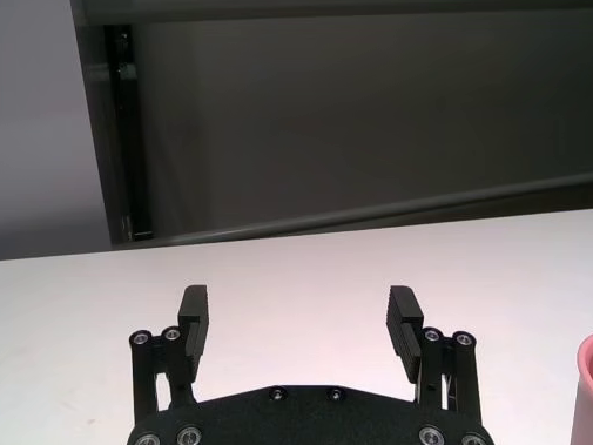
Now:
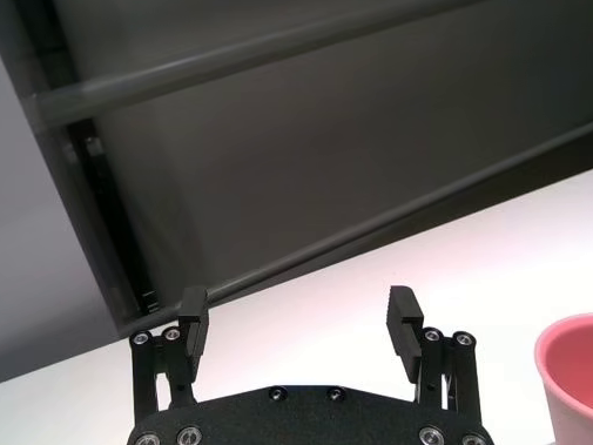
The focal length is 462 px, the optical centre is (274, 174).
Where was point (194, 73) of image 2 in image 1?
[248, 5]
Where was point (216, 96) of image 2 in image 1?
[261, 41]
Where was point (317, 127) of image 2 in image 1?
[354, 98]
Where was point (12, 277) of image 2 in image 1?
[20, 162]
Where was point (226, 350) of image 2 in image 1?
[220, 285]
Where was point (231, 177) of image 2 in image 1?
[256, 127]
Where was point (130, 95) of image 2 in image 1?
[179, 11]
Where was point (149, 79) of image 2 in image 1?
out of view
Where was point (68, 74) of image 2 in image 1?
out of view
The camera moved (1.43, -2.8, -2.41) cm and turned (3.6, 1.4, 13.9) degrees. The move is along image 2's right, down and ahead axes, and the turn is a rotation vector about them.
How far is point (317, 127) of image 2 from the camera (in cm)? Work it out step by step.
Match in image 1: (354, 98)
Lens distortion: small
With the camera's turn undone = (354, 98) rotated by (-3.6, -1.4, -13.9) degrees = (325, 112)
Parallax in y = 112 - 127 = -15 px
Pixels from centre = 112 - 174 = -62 px
Depth = (focal length * move down - pixels from centre * move ahead) / parallax = (462 * (-2.8) - (-62) * (-2.41)) / (-15) = (-1293.6 - 149.42) / (-15) = -1443.02 / (-15) = 96.2 cm
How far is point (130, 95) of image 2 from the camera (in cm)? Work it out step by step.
Match in image 1: (179, 11)
Lens distortion: small
With the camera's turn undone = (179, 11) rotated by (-3.6, -1.4, -13.9) degrees = (137, 70)
Parallax in y = 70 - 95 = -25 px
Pixels from centre = 70 - 174 = -104 px
Depth = (focal length * move down - pixels from centre * move ahead) / parallax = (462 * (-2.8) - (-104) * (-2.41)) / (-25) = (-1293.6 - 250.64) / (-25) = -1544.24 / (-25) = 61.8 cm
